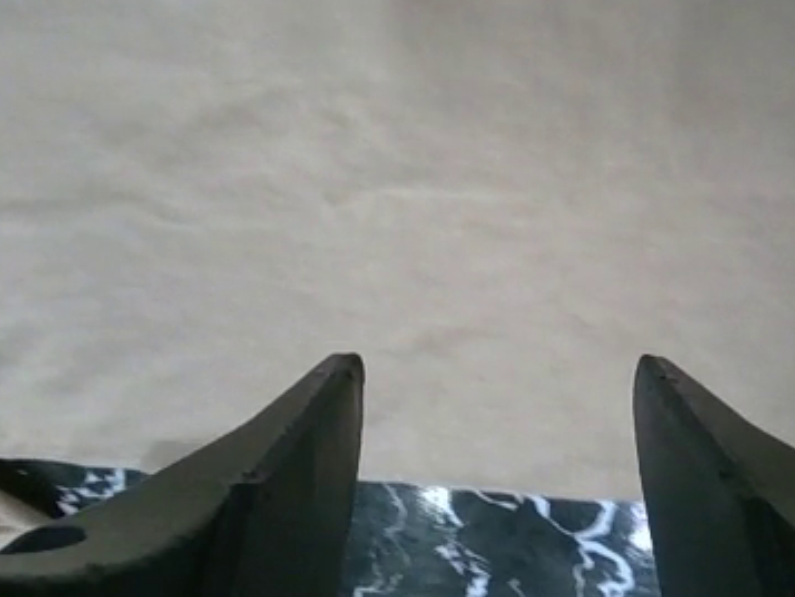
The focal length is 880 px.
Operator: How far forward must the end effector still travel before its fingertips come level with the cloth @ <504, 59>?
Robot: 2.8 inches.
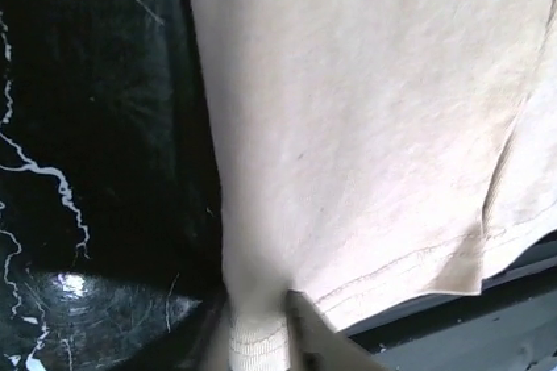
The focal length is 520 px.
Operator: How far forward must the end effector still travel before its fingertips come level with the tan cloth @ <379, 51>?
Robot: 0.9 inches.
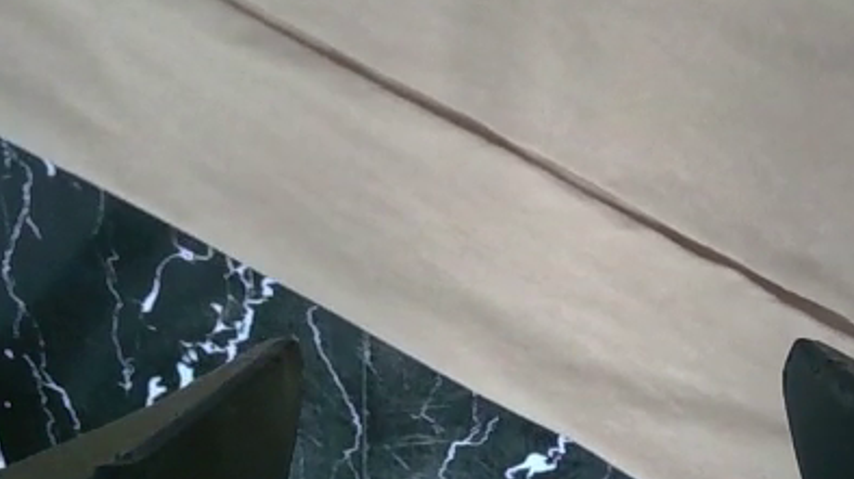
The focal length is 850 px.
Operator: How far forward must the end effector still travel before its fingertips come level with the tan cloth @ <486, 27>?
Robot: 6.4 inches.
